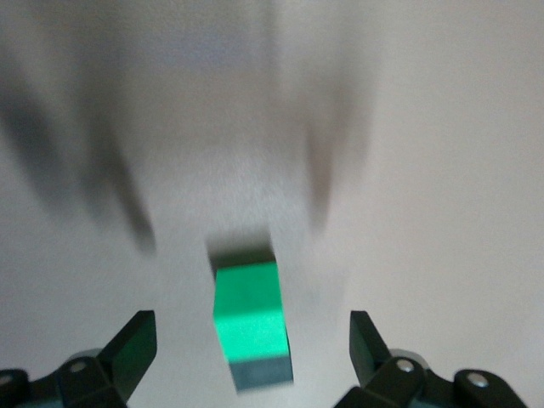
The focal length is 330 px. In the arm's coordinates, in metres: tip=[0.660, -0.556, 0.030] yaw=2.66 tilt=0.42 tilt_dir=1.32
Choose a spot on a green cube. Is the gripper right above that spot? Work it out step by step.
Green cube: pixel (242, 253)
Where the gripper would land: (253, 326)
Offset right in the image ≈ -0.003 m
Offset up in the image ≈ 0.019 m
Image right, in the arm's axes = (cos(yaw), sin(yaw)) = (cos(2.66), sin(2.66)) = (-0.886, 0.463)
Image up, in the arm's axes = (-sin(yaw), cos(yaw)) = (-0.463, -0.886)
Move = offset right × image right + offset up × image up = -0.003 × (-0.886, 0.463) + 0.019 × (-0.463, -0.886) = (-0.006, -0.018) m
Goal = tip + move = (0.660, -0.556) + (-0.006, -0.018) = (0.654, -0.574) m
Distance to move = √((-0.006)² + (-0.018)²) = 0.019 m
Lined up (within 0.02 m)? 0.019 < 0.02, so yes
